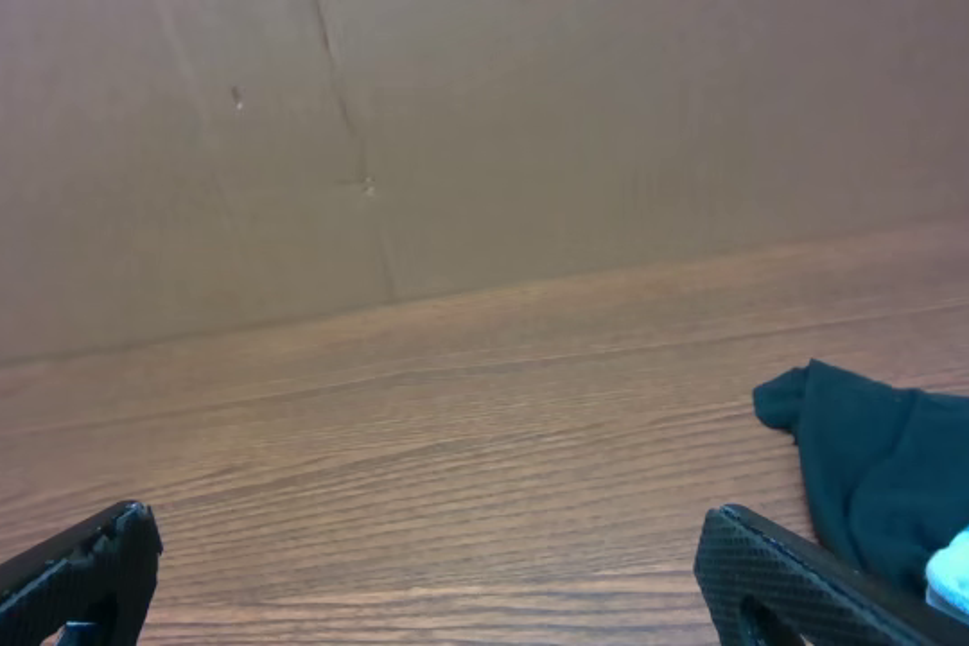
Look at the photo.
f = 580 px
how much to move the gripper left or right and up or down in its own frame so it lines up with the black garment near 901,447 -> 229 mm to the right, 101 mm down
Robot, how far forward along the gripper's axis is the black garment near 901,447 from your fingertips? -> 158 mm
